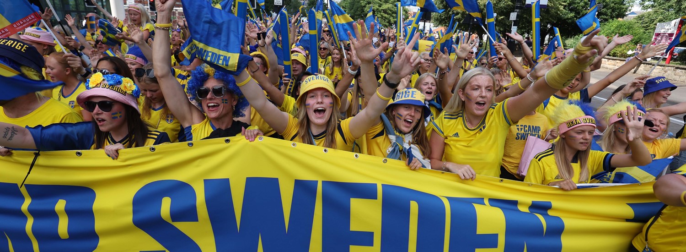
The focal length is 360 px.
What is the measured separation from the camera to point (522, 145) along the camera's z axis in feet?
12.0

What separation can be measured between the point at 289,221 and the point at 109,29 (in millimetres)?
4786

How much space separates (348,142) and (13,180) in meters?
2.43

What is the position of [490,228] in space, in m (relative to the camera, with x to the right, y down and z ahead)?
(1.00, 0.70, 2.49)

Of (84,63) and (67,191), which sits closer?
(67,191)

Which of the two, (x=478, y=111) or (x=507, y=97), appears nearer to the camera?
(x=478, y=111)

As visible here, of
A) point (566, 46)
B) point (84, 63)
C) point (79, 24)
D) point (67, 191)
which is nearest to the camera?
point (67, 191)

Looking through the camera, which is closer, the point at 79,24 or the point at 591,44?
the point at 591,44

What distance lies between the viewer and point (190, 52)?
2941 mm

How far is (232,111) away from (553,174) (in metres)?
2.71

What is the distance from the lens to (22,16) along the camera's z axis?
3.87 metres

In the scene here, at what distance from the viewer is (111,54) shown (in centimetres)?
544

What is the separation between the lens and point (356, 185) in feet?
8.39

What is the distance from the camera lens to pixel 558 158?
2980 mm

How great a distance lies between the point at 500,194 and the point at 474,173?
0.23 m

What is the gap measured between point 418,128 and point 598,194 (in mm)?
1374

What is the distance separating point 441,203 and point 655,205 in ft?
4.94

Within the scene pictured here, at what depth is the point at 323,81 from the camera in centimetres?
296

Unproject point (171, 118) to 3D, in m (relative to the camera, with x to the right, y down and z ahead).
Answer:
(-1.67, -0.07, 3.54)

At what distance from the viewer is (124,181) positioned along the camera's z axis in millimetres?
2590

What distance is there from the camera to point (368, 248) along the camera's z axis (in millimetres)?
2523

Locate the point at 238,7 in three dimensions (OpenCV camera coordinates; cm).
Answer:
(-96, -109, 334)

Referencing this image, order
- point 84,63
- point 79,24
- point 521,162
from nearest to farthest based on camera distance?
point 521,162
point 84,63
point 79,24
